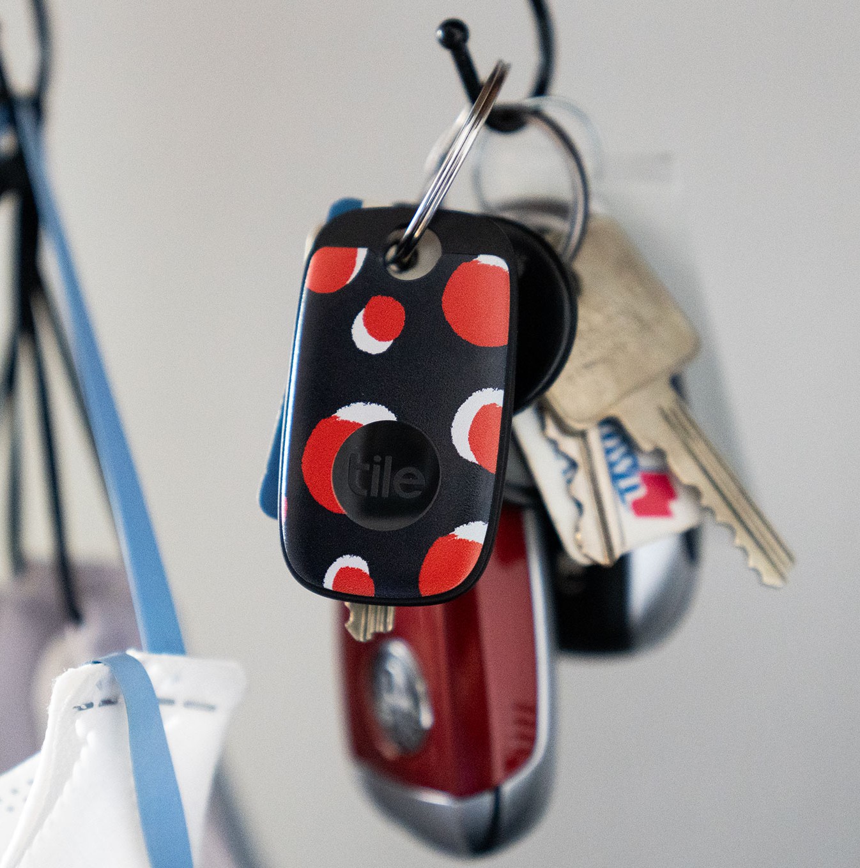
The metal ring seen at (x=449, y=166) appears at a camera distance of 15.9 cm.
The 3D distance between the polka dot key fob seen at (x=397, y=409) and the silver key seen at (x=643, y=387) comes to 4.9 cm.
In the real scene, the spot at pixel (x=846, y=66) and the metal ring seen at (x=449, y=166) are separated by 8.8 cm, point to point.
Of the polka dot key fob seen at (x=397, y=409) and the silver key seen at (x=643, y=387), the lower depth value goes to the polka dot key fob.
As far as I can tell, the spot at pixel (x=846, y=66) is 20.3 cm from the camera.
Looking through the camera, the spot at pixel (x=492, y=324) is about 16.0 cm away.
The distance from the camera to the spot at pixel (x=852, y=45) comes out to 20.2 cm.
